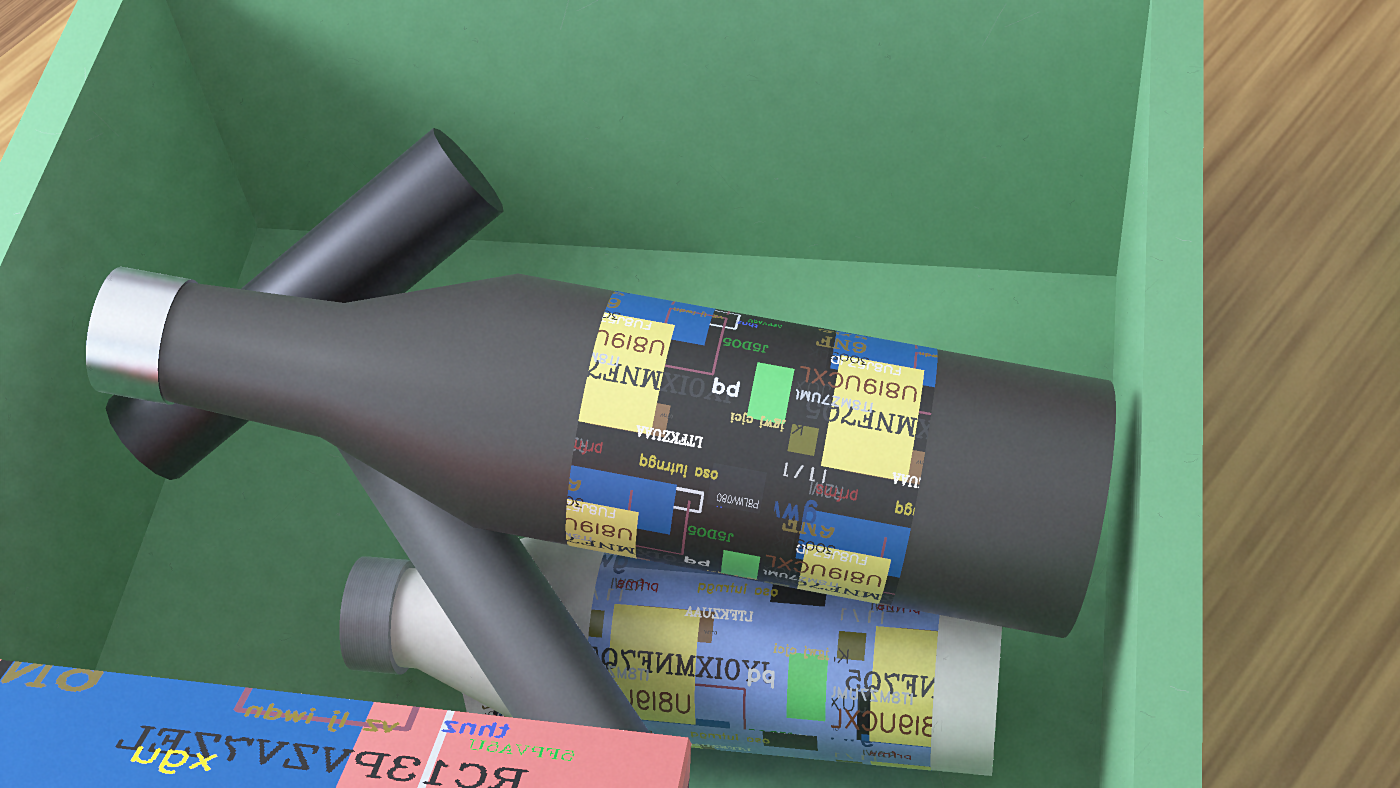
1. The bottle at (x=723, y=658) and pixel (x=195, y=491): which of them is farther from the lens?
Pixel (x=195, y=491).
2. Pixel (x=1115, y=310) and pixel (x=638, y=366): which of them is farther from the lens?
Pixel (x=1115, y=310).
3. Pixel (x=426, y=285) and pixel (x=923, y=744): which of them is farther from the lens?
Pixel (x=426, y=285).
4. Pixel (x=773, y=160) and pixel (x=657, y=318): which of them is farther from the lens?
Pixel (x=773, y=160).
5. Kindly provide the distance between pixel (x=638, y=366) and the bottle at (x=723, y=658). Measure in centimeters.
8.7cm.
